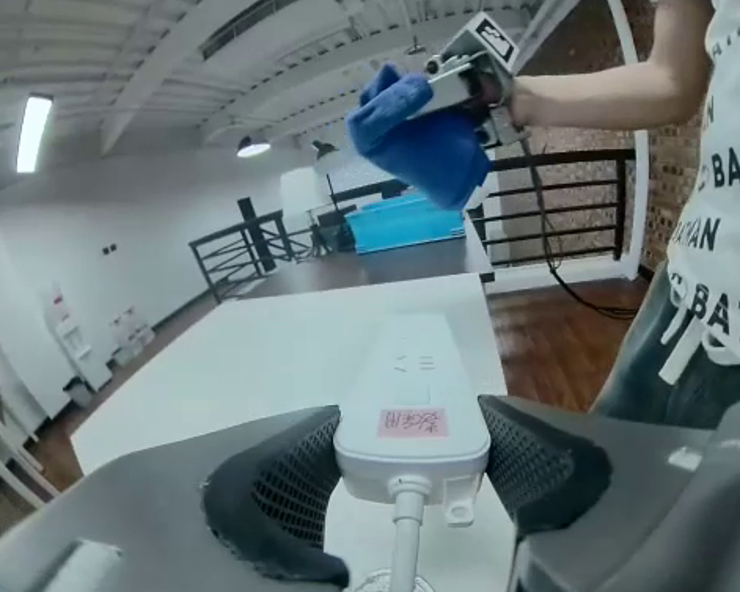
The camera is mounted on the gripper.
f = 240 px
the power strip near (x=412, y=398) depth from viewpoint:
0.095 m
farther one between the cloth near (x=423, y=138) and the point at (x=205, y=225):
the point at (x=205, y=225)
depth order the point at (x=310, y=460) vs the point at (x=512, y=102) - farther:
the point at (x=512, y=102)
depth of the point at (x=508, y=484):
0.063 m
